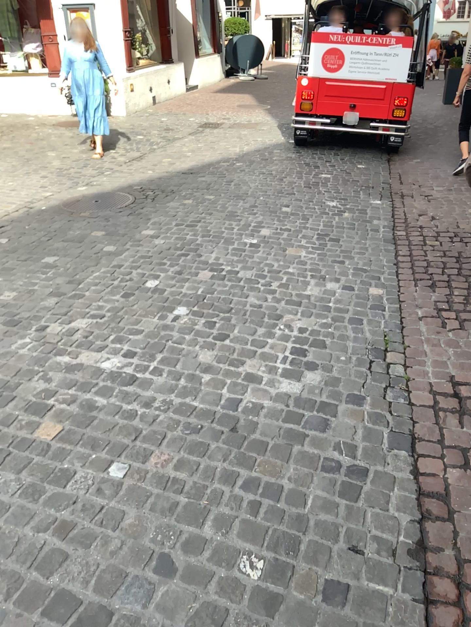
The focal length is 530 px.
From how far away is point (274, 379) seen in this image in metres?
2.53

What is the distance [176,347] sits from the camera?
275 cm

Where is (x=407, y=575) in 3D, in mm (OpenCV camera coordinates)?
(535, 834, 1628)

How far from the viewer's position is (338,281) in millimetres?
3518

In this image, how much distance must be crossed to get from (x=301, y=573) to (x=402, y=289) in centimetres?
222

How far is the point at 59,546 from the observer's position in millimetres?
1702

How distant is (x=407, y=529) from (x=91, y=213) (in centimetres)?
391

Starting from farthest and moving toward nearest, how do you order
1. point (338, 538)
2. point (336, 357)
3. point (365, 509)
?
1. point (336, 357)
2. point (365, 509)
3. point (338, 538)

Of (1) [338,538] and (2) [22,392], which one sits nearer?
(1) [338,538]

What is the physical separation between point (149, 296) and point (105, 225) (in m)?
1.48

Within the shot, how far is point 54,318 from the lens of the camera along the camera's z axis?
304 centimetres

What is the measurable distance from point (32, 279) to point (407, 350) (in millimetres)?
2437

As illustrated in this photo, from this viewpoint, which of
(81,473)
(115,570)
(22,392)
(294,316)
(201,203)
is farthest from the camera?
(201,203)

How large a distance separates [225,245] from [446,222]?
194 centimetres

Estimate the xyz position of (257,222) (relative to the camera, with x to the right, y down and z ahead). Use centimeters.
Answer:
(20, -71, 447)

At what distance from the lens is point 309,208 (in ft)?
15.8

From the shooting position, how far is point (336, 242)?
4133 mm

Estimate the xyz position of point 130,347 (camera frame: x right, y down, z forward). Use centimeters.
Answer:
(-54, 21, 274)

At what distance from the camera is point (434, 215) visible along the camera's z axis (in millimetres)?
4660

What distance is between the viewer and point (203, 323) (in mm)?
2982

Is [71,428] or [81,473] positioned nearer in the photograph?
[81,473]

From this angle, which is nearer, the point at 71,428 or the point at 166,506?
the point at 166,506

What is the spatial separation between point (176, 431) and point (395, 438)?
906mm
